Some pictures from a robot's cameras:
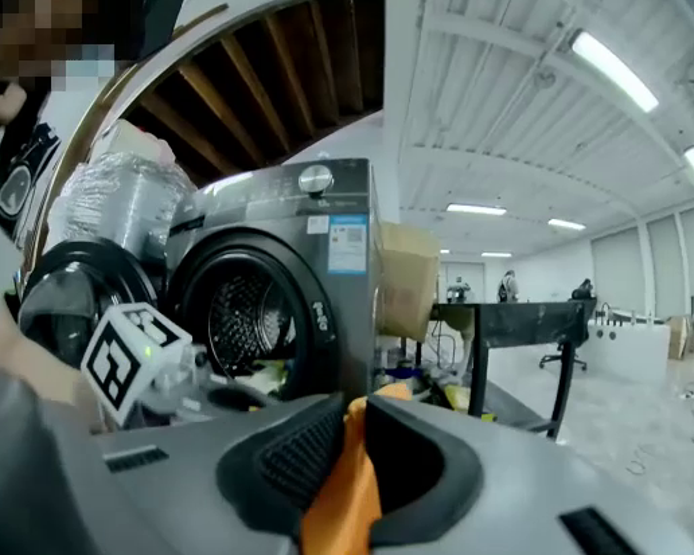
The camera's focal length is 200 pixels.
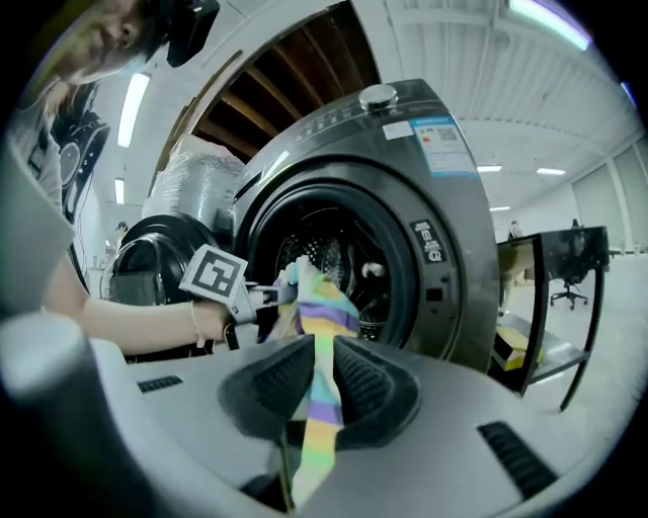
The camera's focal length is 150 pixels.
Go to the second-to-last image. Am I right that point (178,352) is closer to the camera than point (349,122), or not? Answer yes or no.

yes

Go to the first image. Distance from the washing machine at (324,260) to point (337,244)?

The straight-line distance between point (337,244) and the washing machine at (324,260) is 3.3cm.

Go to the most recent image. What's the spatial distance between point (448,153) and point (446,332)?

distance from point (448,153) to point (446,332) is roughly 22.6cm

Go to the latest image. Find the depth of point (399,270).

The depth of point (399,270) is 18.6cm.

